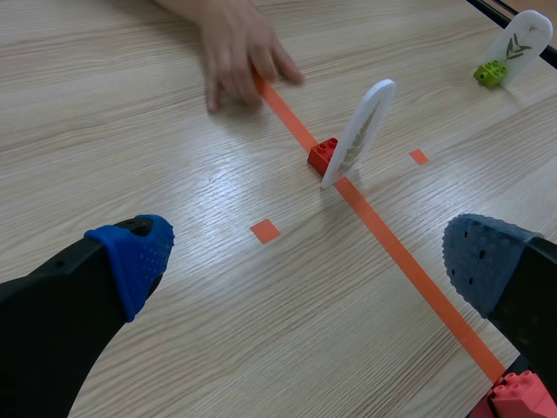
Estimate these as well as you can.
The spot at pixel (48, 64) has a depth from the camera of 14.0 in.
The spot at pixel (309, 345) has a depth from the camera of 10.4 in.
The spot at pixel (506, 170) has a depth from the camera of 16.2 in.
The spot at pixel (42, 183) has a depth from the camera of 11.4 in.
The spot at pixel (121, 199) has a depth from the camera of 11.6 in.
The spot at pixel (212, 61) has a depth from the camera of 14.3 in.
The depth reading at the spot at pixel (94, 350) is 3.3 in.
